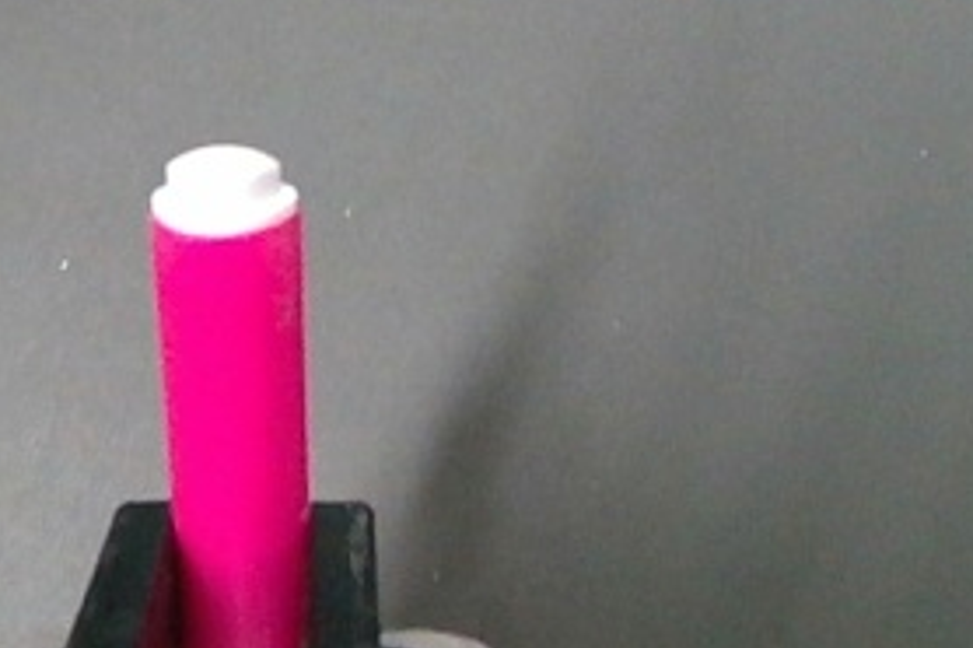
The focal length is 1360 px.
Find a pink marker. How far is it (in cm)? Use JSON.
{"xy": [225, 211], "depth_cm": 13.9}
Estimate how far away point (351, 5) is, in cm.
32.6
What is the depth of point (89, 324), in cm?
30.7
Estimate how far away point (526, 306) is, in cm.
30.6
